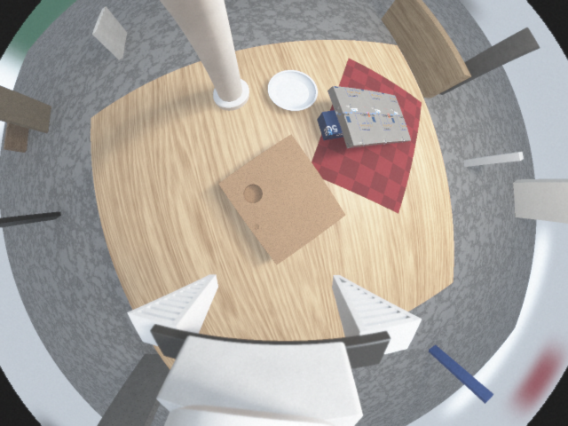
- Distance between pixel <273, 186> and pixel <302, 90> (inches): 10.5 inches
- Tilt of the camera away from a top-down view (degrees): 7 deg
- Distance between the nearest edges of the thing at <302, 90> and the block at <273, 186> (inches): 2.9 inches
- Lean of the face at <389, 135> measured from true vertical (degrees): 73 deg
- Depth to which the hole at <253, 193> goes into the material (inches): 0.6 inches
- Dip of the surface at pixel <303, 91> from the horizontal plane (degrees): 1 deg
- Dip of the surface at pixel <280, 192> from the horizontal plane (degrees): 0 deg
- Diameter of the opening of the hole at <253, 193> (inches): 1.5 inches
